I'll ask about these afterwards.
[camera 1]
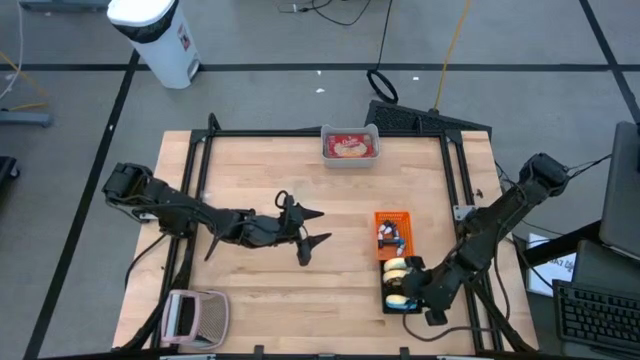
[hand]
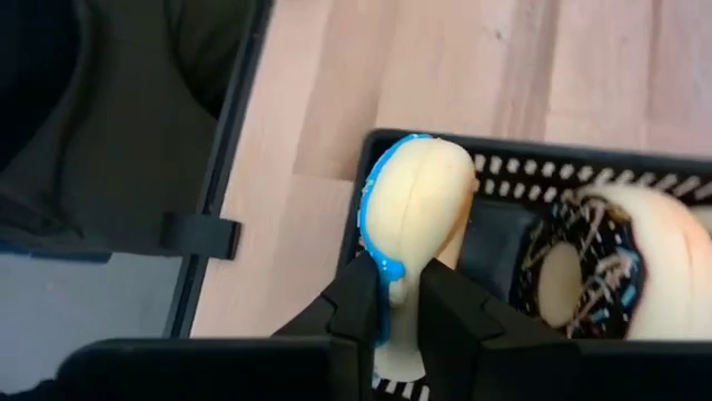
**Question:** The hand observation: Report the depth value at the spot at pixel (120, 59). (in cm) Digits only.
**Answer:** 49.9

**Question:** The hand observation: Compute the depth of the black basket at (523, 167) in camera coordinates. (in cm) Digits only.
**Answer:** 15.4

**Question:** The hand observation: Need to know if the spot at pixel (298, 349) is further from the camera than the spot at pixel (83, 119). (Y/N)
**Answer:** N.

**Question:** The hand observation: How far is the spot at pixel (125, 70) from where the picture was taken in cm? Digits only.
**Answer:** 49.7

